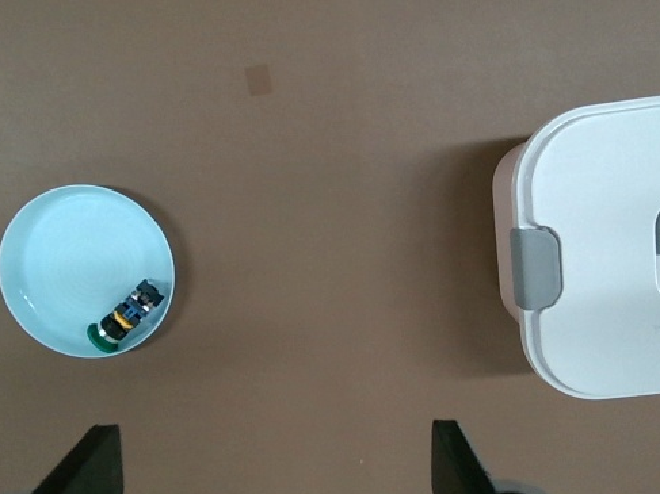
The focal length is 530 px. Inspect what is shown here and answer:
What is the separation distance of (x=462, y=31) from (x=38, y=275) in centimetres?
51.4

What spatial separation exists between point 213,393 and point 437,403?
9.84 inches

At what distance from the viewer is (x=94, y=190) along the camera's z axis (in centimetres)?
53.2

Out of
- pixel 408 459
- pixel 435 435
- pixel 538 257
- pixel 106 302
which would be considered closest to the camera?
pixel 435 435

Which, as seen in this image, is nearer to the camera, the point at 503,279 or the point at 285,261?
the point at 503,279

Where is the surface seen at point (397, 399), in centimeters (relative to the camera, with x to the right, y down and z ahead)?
(7.5, 17.1, 59.3)

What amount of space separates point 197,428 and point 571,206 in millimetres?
449

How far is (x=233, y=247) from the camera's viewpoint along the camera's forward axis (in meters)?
0.559

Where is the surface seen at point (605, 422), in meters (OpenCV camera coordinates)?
(0.311, 0.199, 0.605)

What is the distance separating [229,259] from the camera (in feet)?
1.841

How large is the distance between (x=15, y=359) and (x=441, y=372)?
18.60 inches

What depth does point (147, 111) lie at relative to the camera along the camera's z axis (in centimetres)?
53.3

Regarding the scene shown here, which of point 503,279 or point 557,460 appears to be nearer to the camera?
point 503,279

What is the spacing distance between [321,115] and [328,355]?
0.259 metres

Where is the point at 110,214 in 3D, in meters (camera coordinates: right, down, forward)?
(-0.232, -0.034, 0.545)

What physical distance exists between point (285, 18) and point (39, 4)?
24.9 cm

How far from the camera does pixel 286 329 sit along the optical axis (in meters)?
0.576

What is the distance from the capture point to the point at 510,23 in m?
0.532

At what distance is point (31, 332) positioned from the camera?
547mm

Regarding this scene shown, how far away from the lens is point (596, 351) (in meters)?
0.425

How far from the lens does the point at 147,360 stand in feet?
1.890

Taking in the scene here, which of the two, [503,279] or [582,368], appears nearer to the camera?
[582,368]

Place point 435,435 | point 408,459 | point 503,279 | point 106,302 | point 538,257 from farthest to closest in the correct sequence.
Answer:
point 408,459
point 106,302
point 503,279
point 538,257
point 435,435
